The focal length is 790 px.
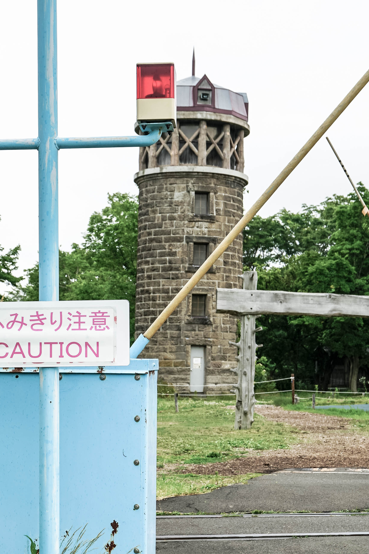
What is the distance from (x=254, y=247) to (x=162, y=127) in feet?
167

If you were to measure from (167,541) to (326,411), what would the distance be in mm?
18644

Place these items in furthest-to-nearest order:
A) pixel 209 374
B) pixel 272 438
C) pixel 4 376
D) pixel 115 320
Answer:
pixel 209 374, pixel 272 438, pixel 4 376, pixel 115 320

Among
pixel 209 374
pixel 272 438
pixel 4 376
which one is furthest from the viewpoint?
pixel 209 374

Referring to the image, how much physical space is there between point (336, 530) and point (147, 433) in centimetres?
364

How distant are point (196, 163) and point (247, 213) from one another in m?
28.8

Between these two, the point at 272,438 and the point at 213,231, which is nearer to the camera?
the point at 272,438

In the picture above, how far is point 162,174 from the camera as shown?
3190 cm

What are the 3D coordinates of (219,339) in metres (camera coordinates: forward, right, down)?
(31.69, 1.38, 2.52)

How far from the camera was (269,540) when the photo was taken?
5.81 m

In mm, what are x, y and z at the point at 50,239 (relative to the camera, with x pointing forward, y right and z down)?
(2744, -462, -127)

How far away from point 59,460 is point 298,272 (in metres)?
41.8

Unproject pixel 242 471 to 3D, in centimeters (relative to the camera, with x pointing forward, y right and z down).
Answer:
(1034, 76, 256)

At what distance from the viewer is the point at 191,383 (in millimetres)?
31161

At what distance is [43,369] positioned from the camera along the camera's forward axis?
2657mm

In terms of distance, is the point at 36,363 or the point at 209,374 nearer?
the point at 36,363

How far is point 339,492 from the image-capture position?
27.6 ft

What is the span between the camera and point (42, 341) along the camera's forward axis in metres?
2.64

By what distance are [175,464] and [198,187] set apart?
21.5 metres

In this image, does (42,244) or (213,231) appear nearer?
(42,244)

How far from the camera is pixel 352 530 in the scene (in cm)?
619

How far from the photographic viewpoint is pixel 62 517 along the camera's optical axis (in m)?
3.09

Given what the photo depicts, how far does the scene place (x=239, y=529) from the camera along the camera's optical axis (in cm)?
629
